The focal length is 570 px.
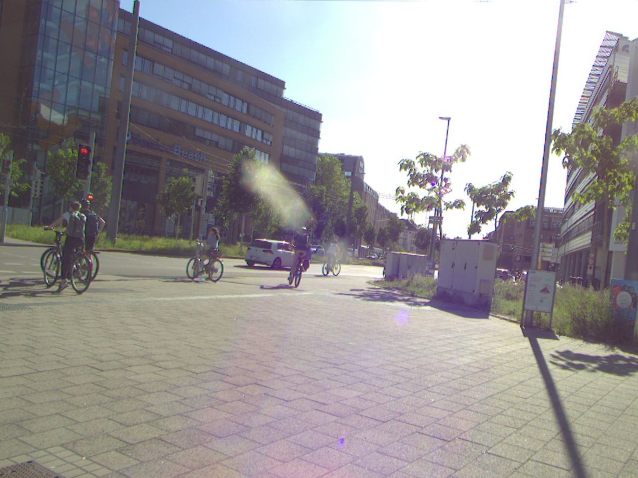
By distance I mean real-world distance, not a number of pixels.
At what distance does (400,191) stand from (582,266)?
42695mm

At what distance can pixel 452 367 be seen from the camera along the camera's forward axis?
703 centimetres

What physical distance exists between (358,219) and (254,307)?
154 feet

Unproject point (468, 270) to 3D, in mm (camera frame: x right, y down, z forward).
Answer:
(4375, 881, 16283)

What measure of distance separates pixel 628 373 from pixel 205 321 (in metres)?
6.40

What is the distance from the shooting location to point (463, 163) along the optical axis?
24.0 meters

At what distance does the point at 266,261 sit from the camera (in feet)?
95.8

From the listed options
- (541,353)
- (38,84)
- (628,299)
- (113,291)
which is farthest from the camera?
(38,84)

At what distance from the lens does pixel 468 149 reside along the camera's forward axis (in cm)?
2329

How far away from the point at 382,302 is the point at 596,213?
43.3 metres

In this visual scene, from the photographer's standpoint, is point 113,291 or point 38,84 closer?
point 113,291

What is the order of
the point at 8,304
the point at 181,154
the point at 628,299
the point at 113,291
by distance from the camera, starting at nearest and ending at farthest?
the point at 8,304
the point at 628,299
the point at 113,291
the point at 181,154

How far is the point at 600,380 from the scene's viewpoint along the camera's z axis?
270 inches

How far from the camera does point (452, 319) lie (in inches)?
501

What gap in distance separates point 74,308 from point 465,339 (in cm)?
637

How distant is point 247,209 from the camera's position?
37.0 m

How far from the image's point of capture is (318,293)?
1619cm

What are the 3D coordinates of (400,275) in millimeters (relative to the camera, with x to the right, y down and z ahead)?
(3845, 1630, 26350)

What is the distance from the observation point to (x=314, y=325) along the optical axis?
9.81 metres

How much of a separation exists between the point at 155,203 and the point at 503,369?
3048 inches

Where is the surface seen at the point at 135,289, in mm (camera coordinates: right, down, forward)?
(-4041, 1112, 13673)

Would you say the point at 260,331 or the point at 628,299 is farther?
the point at 628,299

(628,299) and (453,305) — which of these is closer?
(628,299)
